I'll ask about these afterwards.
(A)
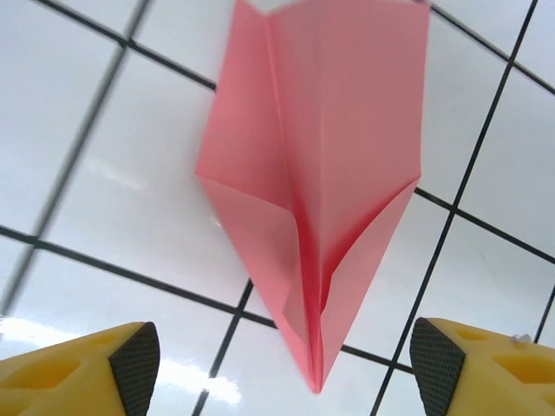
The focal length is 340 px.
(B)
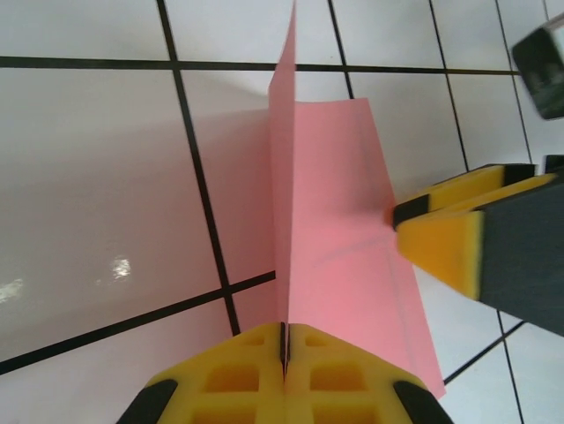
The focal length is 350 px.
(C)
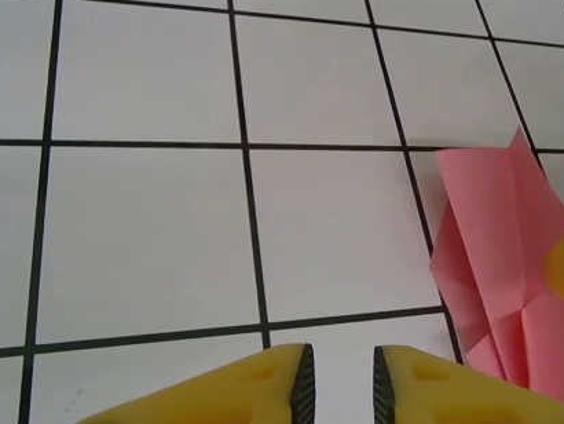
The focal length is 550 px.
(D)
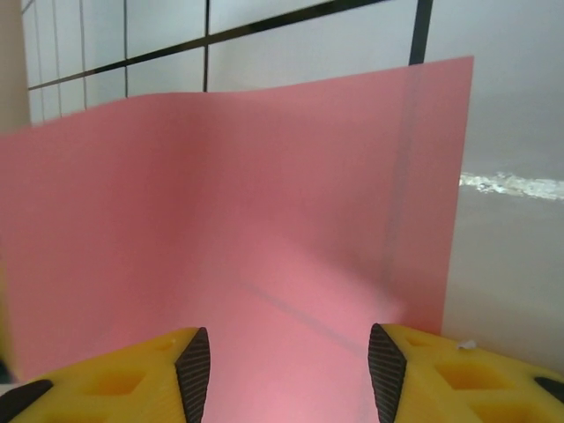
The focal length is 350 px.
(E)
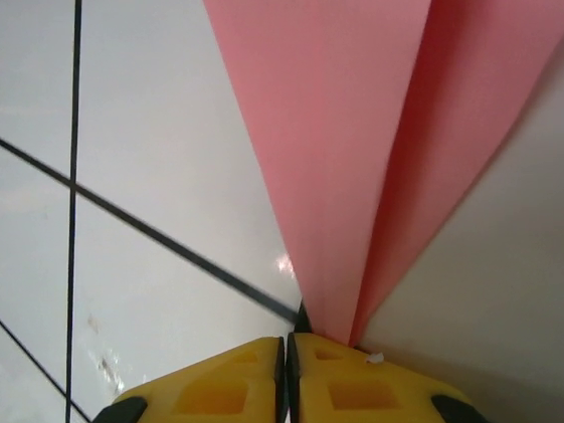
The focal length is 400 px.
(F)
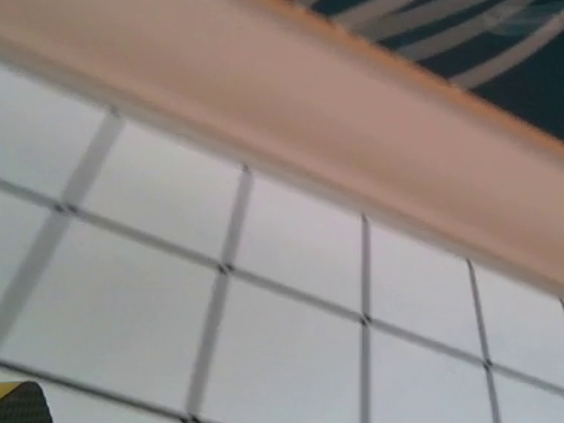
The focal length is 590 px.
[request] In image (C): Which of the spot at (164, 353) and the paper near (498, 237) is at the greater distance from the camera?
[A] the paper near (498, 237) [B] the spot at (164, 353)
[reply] [A] the paper near (498, 237)
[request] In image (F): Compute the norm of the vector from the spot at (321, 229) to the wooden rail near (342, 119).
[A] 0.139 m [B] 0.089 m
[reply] [B] 0.089 m
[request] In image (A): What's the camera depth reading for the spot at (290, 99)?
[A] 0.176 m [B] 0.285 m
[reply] [A] 0.176 m
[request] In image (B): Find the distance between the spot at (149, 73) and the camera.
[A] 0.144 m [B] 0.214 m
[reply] [A] 0.144 m
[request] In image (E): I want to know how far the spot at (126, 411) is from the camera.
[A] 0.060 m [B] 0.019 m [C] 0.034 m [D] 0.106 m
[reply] [A] 0.060 m
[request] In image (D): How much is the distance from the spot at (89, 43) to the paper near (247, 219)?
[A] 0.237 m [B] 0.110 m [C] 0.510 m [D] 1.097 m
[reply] [A] 0.237 m
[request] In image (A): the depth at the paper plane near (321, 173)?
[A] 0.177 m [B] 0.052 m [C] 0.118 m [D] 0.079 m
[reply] [A] 0.177 m
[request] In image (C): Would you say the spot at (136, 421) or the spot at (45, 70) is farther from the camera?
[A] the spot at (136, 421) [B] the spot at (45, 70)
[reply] [B] the spot at (45, 70)
